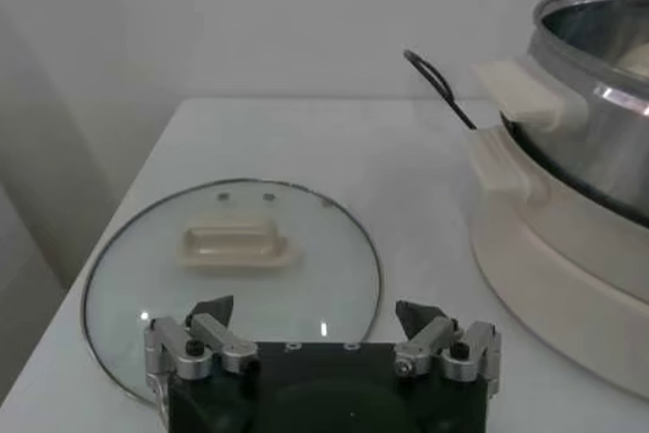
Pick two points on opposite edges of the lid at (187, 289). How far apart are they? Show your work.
Physical size ≈ 28.0 cm
Endpoints: (82, 320), (368, 238)
Size in pixels = √((368 − 82)² + (320 − 238)²) = 298 px
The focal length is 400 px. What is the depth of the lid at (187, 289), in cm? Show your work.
Depth = focal length × physical size / size in pixels = 400 × 28.0 / 298 = 37.6 cm
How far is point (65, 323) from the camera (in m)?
0.35
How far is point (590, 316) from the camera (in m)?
0.28
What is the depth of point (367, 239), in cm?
41.9
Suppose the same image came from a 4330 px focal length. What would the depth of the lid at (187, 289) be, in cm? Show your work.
Depth = focal length × physical size / size in pixels = 4330 × 28.0 / 298 = 406.8 cm
